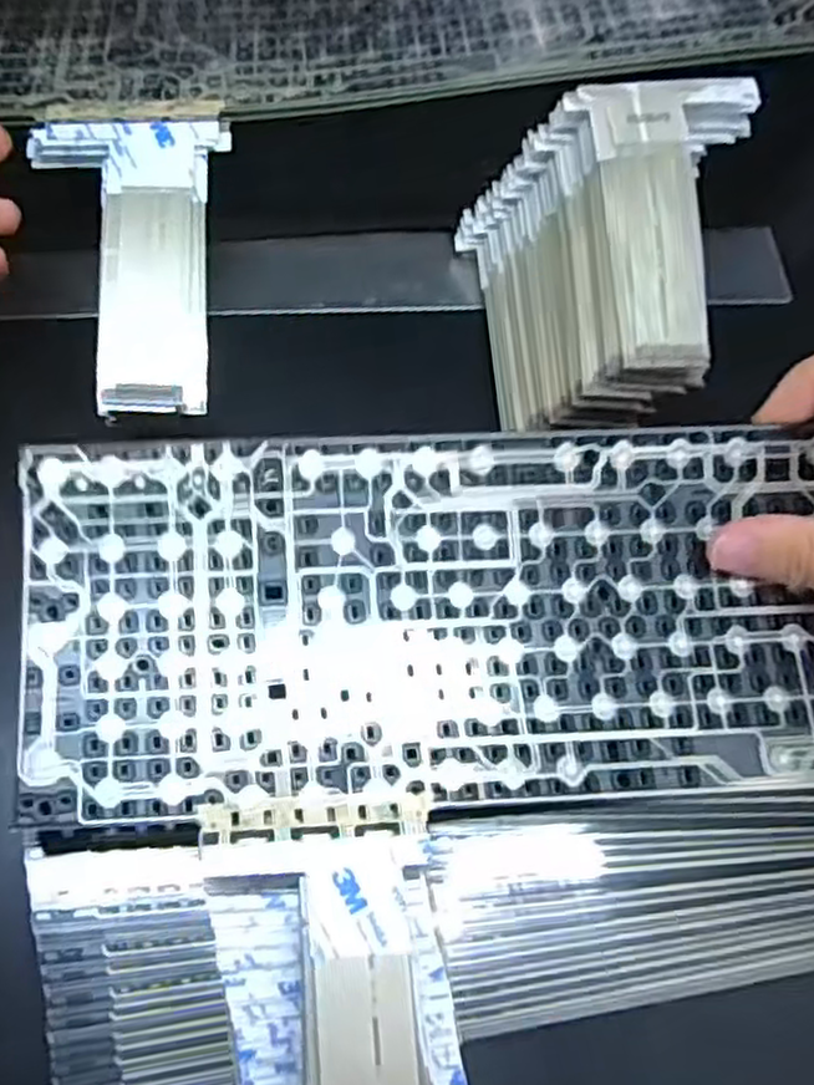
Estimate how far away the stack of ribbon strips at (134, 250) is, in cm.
33.2
